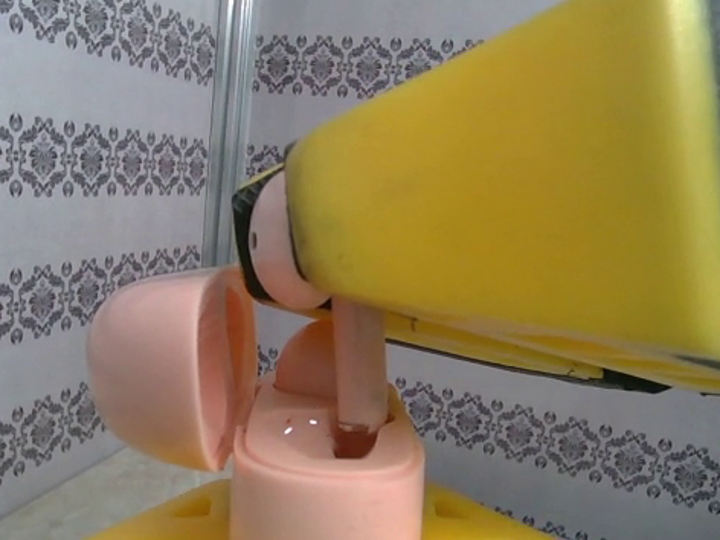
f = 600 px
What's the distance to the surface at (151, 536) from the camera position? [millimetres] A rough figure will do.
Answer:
69
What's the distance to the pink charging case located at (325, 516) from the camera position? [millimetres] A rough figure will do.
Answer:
55
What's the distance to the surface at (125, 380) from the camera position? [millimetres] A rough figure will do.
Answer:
66
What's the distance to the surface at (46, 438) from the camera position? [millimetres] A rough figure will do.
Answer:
571
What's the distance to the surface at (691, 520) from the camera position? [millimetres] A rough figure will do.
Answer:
660
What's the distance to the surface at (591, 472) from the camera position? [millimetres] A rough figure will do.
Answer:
690
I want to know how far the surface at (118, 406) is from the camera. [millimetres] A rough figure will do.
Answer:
68
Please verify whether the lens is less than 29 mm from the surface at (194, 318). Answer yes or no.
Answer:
no
